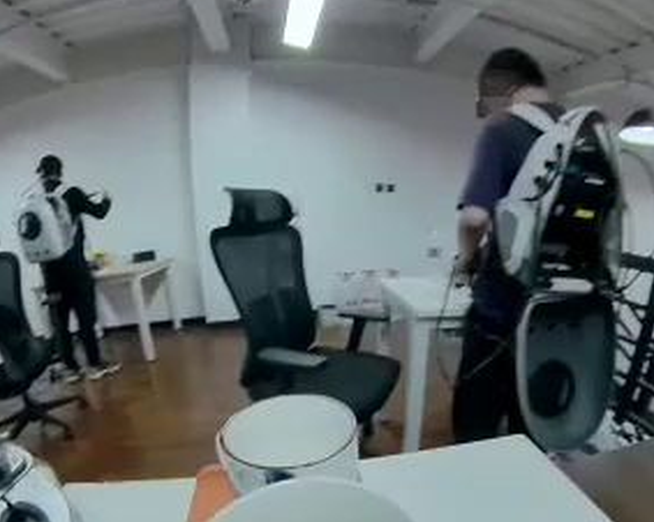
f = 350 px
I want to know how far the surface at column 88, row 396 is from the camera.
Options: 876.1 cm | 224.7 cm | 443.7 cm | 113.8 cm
224.7 cm
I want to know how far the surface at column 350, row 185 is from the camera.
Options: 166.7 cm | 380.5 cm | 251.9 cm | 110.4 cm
380.5 cm
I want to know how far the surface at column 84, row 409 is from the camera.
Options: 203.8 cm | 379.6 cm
203.8 cm
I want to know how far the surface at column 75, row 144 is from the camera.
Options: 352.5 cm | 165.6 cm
352.5 cm
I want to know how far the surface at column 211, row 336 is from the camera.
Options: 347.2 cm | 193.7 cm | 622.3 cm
347.2 cm
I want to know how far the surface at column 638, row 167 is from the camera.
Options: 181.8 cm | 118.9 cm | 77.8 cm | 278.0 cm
278.0 cm
